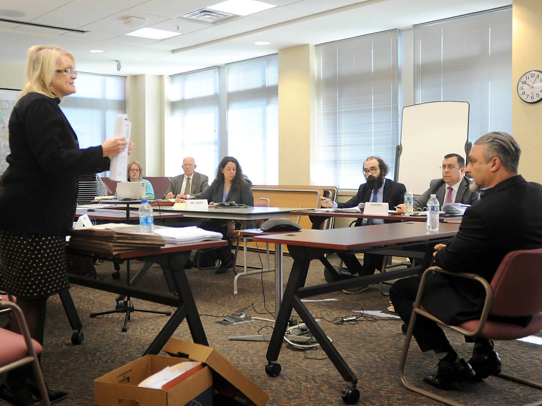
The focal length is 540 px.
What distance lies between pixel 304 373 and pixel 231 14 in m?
4.89

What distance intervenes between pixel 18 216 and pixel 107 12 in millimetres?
4909

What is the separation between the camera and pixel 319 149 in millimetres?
7785

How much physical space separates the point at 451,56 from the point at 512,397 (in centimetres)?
491

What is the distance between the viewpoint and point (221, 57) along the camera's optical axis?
8551 millimetres

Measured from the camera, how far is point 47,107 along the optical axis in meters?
2.01

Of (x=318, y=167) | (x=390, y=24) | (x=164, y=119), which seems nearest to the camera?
(x=390, y=24)

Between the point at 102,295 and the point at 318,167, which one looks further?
the point at 318,167

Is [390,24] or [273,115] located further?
[273,115]

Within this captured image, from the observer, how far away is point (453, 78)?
6.41 meters

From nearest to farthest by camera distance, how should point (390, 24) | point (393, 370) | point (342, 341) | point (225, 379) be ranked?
1. point (225, 379)
2. point (393, 370)
3. point (342, 341)
4. point (390, 24)

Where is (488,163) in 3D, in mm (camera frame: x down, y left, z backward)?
(-175, -956, -2388)

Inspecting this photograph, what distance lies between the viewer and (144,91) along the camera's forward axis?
990 cm

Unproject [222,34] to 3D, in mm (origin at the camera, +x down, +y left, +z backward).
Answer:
(-2295, 662, -7273)

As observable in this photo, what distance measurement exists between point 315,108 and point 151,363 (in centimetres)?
597

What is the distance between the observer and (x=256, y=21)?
659 centimetres

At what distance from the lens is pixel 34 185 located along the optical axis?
2.02 meters

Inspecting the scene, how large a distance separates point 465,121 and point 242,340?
3.66 metres

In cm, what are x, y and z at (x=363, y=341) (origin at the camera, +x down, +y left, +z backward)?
(84, -56, -325)

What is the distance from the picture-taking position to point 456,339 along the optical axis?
325 cm

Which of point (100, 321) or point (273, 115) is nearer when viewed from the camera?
point (100, 321)

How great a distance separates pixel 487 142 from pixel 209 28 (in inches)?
207

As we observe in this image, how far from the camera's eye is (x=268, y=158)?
8495 mm
